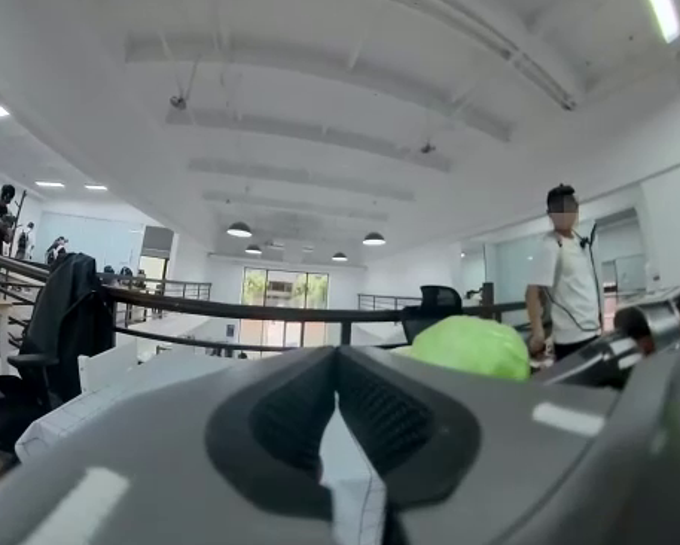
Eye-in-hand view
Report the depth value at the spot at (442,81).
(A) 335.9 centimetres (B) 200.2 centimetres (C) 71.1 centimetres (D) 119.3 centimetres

B

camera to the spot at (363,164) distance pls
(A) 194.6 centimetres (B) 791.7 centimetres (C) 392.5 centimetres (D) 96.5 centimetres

C

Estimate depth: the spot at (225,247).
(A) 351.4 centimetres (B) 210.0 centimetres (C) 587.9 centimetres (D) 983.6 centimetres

C

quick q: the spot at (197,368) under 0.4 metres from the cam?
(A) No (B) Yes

A

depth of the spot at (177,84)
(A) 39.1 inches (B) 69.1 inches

B

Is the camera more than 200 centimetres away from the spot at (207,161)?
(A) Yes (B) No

A

